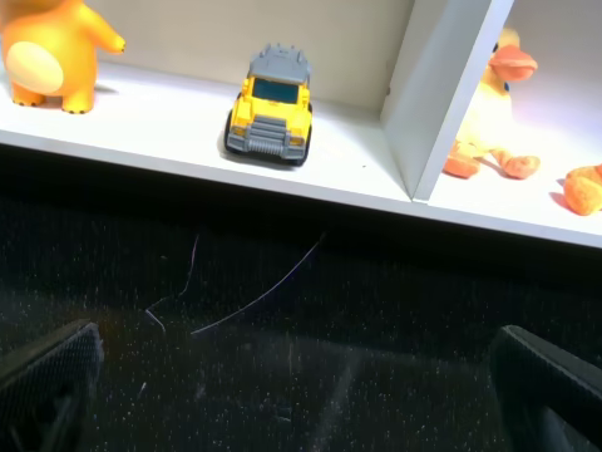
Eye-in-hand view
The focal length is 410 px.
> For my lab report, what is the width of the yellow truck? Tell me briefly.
Roughly 53 millimetres.
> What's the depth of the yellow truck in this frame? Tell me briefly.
Roughly 285 millimetres from the viewpoint.
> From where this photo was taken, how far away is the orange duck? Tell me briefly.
About 298 millimetres from the camera.
